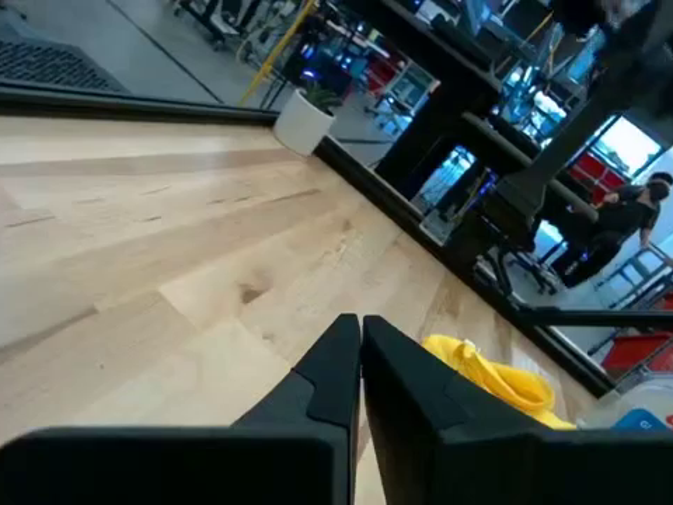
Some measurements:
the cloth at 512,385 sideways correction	7 inches right
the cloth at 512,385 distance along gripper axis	10 inches
